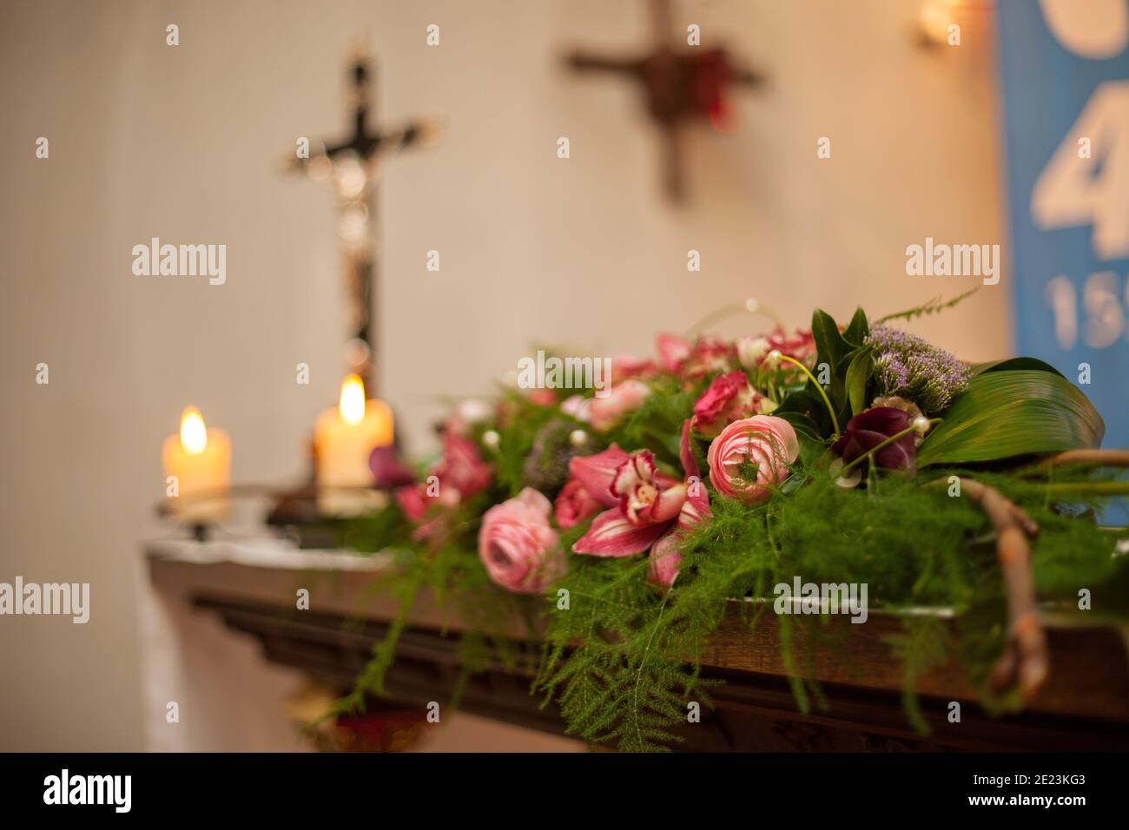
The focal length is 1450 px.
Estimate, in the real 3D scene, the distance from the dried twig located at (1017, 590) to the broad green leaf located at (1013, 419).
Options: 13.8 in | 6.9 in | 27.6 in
6.9 in
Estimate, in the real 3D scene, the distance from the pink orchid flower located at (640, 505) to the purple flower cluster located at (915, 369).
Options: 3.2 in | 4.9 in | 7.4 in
7.4 in
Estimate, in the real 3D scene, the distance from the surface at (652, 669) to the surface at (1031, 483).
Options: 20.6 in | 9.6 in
9.6 in
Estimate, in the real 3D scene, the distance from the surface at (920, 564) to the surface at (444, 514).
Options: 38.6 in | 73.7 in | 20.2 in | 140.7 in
20.2 in
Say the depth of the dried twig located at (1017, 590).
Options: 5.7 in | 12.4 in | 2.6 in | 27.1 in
27.1 in
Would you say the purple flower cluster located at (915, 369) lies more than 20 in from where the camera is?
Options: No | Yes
Yes
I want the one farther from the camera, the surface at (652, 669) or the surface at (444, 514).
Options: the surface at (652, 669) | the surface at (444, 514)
the surface at (444, 514)
